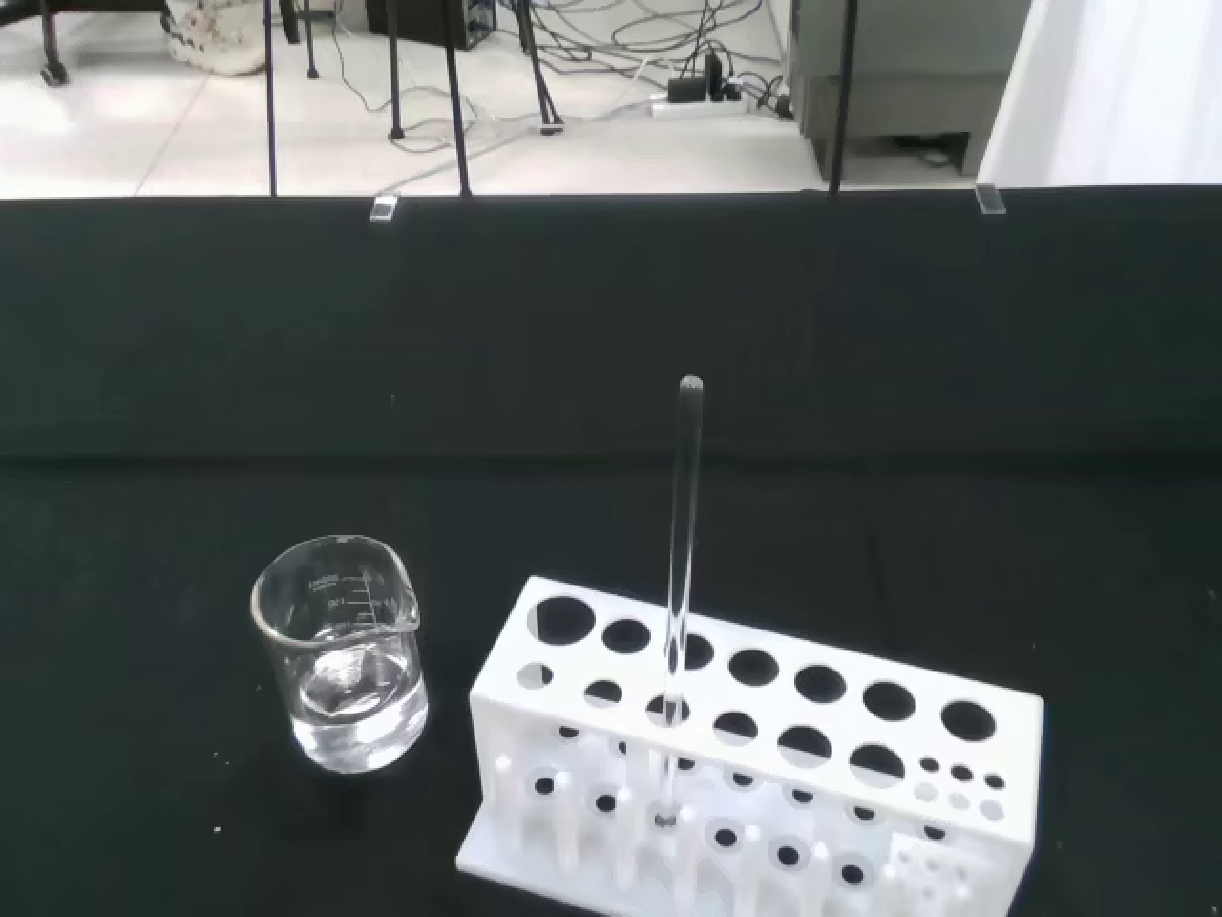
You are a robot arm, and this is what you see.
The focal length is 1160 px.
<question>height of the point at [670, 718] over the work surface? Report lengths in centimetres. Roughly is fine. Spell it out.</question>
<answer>eight centimetres</answer>
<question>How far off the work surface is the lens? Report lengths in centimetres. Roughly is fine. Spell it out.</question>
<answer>forty-eight centimetres</answer>
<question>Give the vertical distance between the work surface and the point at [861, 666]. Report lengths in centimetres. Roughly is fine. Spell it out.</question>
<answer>nine centimetres</answer>
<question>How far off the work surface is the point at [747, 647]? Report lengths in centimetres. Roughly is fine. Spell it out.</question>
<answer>nine centimetres</answer>
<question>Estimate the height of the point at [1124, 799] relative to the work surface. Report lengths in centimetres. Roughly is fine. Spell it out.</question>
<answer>zero centimetres</answer>
